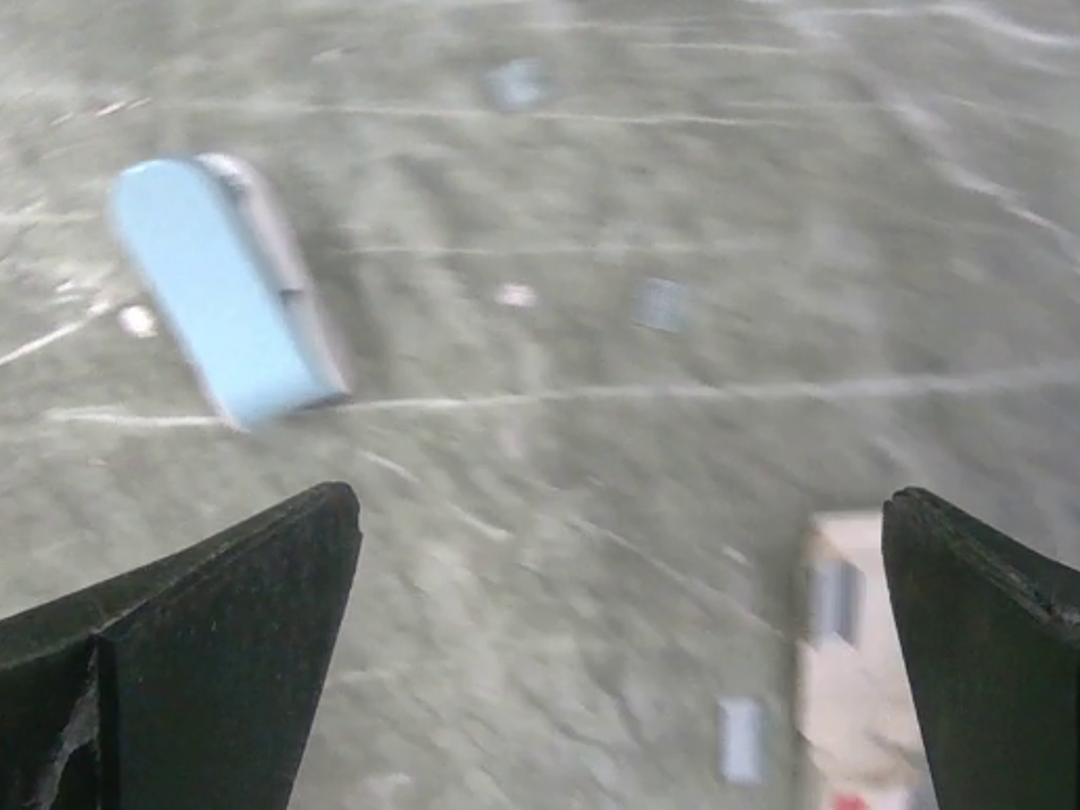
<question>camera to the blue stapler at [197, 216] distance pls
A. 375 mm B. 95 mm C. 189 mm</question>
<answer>C. 189 mm</answer>
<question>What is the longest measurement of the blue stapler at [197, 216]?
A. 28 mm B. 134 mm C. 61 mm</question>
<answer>C. 61 mm</answer>
